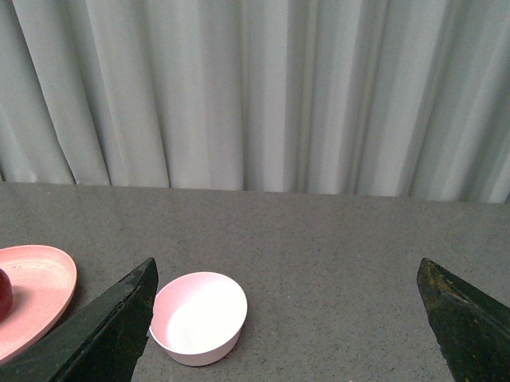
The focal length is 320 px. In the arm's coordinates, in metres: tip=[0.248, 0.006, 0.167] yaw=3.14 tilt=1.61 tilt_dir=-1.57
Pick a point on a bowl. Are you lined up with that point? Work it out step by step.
Bowl: at (201, 309)
Going straight down, the gripper lands: below the picture
Error right in the picture ≈ -0.092 m
Error up in the picture ≈ 0.237 m
Picture right, in the arm's axes = (cos(yaw), sin(yaw)) = (cos(3.14), sin(3.14)) = (-1.000, 0.002)
Picture up, in the arm's axes = (-sin(yaw), cos(yaw)) = (-0.002, -1.000)
Move = error right × picture right + error up × picture up = -0.092 × (-1.000, 0.002) + 0.237 × (-0.002, -1.000) = (0.092, -0.237) m
New position = tip + move = (0.248, 0.006) + (0.092, -0.237) = (0.340, -0.231) m
Distance to move = √(0.092² + (-0.237)²) = 0.254 m
Lined up (within 0.02 m)? 0.254 ≥ 0.02, so no
